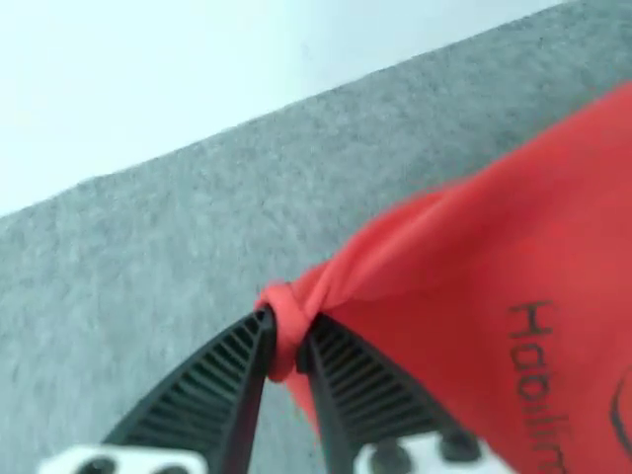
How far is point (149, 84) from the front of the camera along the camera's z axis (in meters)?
0.31

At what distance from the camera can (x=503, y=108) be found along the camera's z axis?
0.943ft

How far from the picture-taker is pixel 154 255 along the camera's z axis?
0.30 m

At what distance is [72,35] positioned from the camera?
0.27 meters

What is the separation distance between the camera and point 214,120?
0.34 m

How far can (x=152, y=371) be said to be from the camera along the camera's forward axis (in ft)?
0.86

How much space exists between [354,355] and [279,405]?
14.9 centimetres

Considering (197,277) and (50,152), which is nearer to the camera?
(197,277)

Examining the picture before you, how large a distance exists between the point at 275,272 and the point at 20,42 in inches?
8.01

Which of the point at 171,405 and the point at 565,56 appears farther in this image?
the point at 565,56

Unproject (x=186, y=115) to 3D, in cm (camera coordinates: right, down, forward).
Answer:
(-9.6, -9.2, 33.6)

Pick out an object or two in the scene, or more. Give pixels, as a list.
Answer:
- red shirt (475, 287)

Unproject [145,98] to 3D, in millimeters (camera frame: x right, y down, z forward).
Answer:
(-120, -99, 317)

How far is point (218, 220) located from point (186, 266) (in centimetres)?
3.6

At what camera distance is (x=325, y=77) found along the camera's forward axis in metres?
0.34

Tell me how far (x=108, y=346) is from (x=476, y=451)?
0.26m

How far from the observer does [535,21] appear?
1.016 feet

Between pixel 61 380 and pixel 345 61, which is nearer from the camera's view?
pixel 61 380
